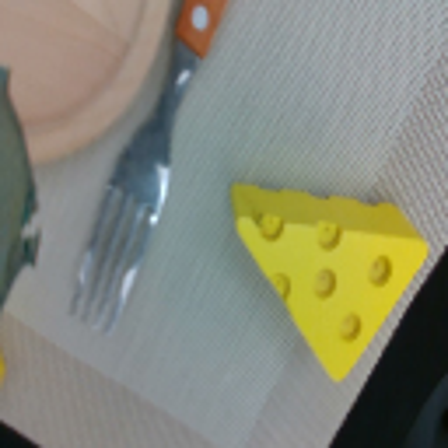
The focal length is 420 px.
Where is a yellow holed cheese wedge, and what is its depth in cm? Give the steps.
Location: (341, 267)
Endpoints: (277, 290), (397, 211)
Apparent size = sqrt((397 - 277)^2 + (290 - 211)^2) = 144 px
Actual size: about 6.0 cm
Distance from the camera = focal length * actual size / apparent size = 420 * 6.0 / 144 = 17.5 cm
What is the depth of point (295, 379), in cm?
21.2
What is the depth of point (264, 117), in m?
0.183
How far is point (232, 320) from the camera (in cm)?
20.3
